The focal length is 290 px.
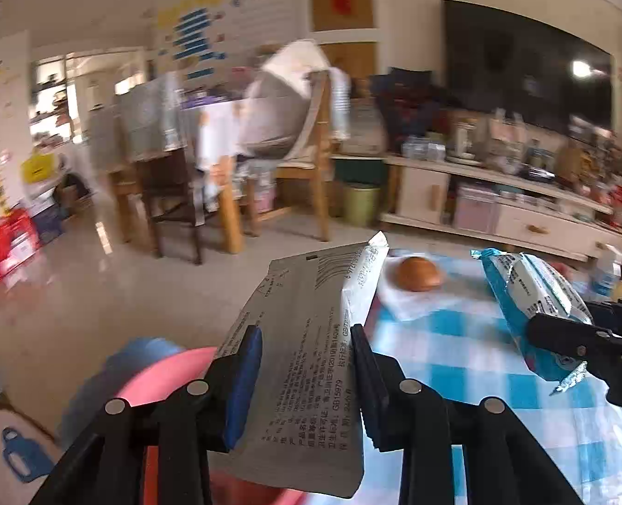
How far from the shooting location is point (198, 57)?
5.888 feet

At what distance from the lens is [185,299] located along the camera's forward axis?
117.9cm

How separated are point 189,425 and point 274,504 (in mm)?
162

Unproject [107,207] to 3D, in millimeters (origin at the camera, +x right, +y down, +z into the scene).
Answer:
(-2173, -506, 2462)

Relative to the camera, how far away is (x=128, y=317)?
3.518ft

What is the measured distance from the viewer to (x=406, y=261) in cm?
46.4

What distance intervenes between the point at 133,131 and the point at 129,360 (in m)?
1.160

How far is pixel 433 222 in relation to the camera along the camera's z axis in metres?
1.467

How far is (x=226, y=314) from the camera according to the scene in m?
1.097

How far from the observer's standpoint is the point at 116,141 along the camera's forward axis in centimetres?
118.1

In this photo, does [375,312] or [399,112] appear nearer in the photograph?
[375,312]

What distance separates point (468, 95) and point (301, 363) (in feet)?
5.727

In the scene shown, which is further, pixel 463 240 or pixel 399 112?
pixel 463 240

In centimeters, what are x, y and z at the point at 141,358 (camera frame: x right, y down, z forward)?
(-23.9, 14.8, 33.0)

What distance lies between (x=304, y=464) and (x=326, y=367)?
39mm

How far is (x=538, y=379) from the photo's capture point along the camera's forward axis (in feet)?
0.859

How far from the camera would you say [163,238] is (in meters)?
1.662

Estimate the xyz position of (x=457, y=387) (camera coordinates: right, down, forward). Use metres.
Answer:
(0.176, 0.160, 0.280)

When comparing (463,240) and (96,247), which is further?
(96,247)

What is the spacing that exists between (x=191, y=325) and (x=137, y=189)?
864mm

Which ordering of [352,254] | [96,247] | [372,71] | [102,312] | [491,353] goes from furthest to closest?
[96,247] → [372,71] → [102,312] → [491,353] → [352,254]

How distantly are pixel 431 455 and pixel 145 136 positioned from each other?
4.432 feet

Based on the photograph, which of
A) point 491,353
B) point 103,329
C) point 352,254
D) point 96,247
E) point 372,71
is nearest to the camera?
point 352,254
